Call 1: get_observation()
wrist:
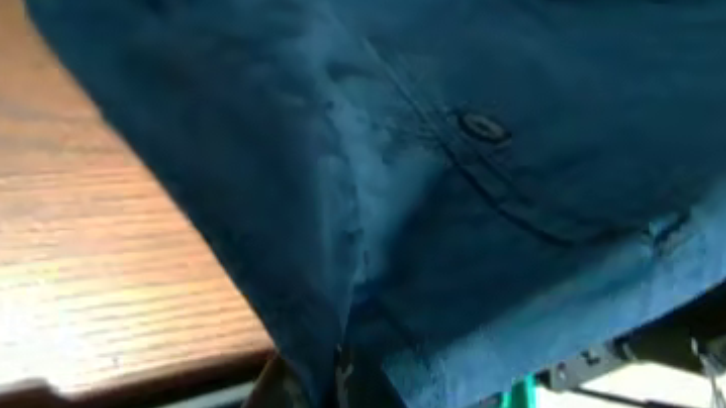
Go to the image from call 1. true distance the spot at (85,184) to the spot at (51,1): 8.5 cm
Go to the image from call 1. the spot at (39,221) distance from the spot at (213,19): 12.0 cm
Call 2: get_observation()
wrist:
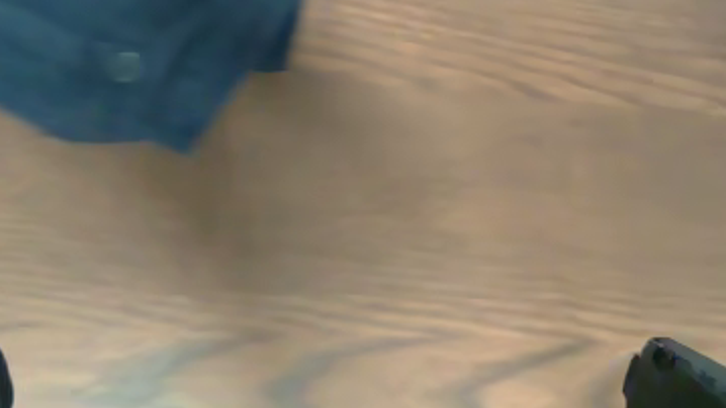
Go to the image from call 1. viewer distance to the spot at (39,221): 28.5 cm
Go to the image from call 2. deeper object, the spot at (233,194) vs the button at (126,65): The spot at (233,194)
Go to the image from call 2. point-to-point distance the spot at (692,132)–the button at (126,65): 43.0 cm
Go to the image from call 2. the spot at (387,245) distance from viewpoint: 45.5 cm
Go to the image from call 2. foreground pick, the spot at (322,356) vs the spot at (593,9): The spot at (322,356)
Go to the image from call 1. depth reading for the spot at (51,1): 27.9 cm
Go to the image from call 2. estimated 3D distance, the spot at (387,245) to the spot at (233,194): 11.0 cm
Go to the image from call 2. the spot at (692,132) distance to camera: 53.1 cm
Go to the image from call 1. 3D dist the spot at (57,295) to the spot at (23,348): 2.6 cm
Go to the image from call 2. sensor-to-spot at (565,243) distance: 48.3 cm
